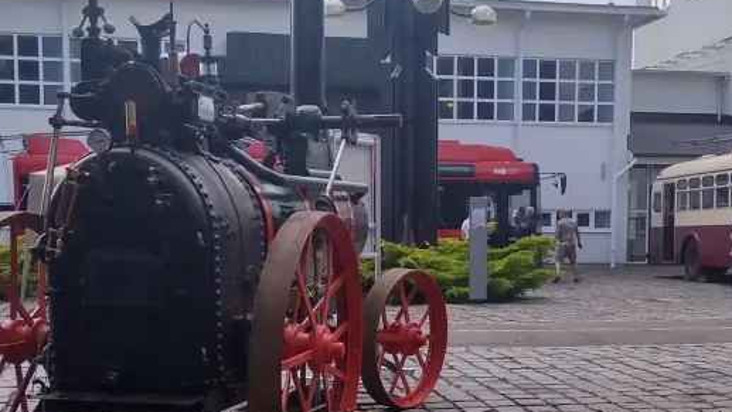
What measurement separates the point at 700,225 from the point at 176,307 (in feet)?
59.8

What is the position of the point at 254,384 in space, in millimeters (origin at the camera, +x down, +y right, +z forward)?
(766, -478, 4294)

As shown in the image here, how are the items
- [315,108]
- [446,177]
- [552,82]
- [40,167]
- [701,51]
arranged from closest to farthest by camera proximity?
[315,108], [40,167], [446,177], [552,82], [701,51]

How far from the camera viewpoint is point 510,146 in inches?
1023

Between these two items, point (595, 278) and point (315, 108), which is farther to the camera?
point (595, 278)

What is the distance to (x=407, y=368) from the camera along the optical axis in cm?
839

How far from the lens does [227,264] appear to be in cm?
476

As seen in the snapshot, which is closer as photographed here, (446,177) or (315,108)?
(315,108)

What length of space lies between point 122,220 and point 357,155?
6.11 metres

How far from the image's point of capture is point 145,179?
471 centimetres

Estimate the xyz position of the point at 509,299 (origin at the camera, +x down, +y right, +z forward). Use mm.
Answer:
(1462, 2241, 15413)

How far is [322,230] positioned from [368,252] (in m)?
4.46

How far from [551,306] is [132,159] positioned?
10.6 metres

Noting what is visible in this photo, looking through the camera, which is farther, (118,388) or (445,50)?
(445,50)

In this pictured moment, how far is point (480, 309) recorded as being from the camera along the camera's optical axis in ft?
46.2

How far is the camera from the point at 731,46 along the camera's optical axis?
99.3ft

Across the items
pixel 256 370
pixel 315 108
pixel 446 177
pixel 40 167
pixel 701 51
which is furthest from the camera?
pixel 701 51

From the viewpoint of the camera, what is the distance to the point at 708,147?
1105 inches

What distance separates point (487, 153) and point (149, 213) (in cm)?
1837

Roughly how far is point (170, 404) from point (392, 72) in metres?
9.81

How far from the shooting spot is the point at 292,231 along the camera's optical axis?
470 cm

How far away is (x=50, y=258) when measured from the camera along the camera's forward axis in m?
4.75

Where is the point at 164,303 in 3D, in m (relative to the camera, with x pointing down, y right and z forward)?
(0.46, -0.94, 4.69)
